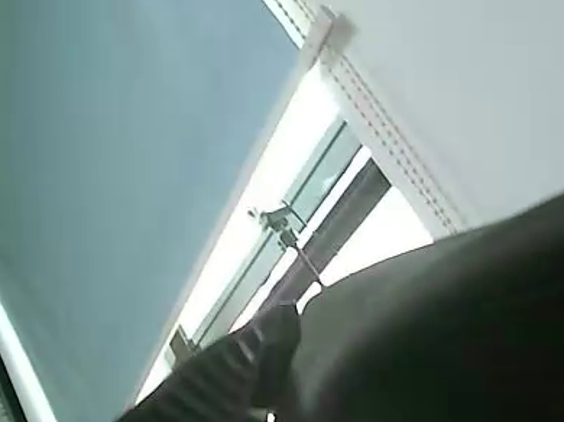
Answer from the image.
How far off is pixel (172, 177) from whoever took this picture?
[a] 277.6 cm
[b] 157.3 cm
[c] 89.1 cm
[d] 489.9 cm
[c]
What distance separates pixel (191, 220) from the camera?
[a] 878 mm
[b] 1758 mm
[a]
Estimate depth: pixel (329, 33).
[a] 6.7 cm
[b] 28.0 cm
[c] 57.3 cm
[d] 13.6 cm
[c]
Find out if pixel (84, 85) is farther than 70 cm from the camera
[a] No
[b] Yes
[b]
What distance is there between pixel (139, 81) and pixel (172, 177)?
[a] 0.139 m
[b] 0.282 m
[a]
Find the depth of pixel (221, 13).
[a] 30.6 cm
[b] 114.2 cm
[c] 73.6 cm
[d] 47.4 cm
[c]
